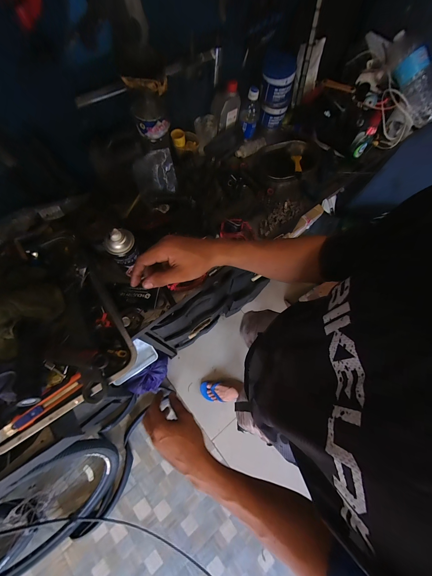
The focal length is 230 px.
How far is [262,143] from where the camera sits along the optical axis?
78.6cm

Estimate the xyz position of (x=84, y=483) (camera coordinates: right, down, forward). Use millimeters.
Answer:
(-615, 915, 1079)

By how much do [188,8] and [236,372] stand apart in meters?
1.388

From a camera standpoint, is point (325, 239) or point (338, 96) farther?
point (338, 96)

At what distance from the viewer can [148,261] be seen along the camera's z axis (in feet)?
1.174

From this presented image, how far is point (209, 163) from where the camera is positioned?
726 millimetres

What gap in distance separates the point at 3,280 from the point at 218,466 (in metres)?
0.499

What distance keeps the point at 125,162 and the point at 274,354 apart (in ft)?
1.898

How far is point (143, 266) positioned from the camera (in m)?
0.361

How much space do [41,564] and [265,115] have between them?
206.9cm

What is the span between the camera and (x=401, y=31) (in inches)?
30.08

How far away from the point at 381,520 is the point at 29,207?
2.624ft

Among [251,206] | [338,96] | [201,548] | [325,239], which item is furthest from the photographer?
[201,548]

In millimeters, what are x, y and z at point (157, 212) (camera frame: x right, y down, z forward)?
(-172, -222, 683)

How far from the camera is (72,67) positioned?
0.425 m

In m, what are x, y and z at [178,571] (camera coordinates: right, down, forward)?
(-0.170, 1.298, 1.056)

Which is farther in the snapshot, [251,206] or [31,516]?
[31,516]

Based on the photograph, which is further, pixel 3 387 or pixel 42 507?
pixel 42 507

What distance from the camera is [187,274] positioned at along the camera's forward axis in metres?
0.366

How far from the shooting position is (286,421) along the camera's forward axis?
0.326 meters

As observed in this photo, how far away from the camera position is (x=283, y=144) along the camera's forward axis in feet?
2.576

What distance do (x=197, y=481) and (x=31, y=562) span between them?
125.7 centimetres

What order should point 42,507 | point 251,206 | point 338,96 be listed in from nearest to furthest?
point 251,206 < point 338,96 < point 42,507
